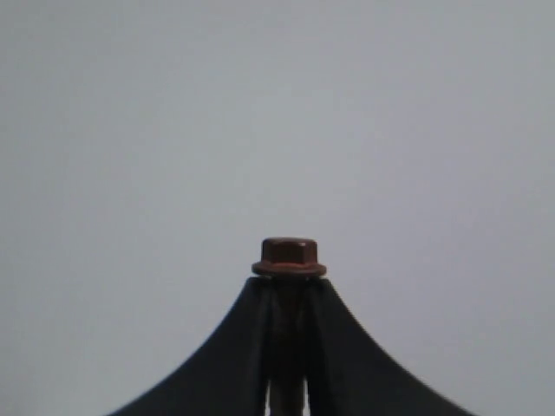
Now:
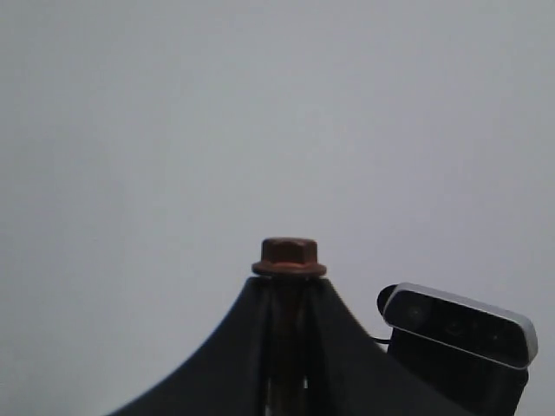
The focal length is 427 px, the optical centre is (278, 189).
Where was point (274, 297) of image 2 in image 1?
on the gripper
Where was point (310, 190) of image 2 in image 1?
hidden
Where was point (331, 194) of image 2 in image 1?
hidden
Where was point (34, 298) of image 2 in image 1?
out of view
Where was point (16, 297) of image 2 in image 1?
out of view
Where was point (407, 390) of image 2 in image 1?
on the gripper
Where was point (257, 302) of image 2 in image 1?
on the gripper
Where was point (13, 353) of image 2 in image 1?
out of view
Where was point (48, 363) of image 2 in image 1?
out of view
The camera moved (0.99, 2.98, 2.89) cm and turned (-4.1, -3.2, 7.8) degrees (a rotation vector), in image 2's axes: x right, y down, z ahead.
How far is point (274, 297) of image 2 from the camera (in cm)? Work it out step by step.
Same point in image 1: it moves with the camera, so can't triangulate
Estimated depth ≈ 10.9 cm
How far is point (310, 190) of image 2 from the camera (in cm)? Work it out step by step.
Same point in image 1: hidden, so can't triangulate
Estimated depth ≈ 58.4 cm
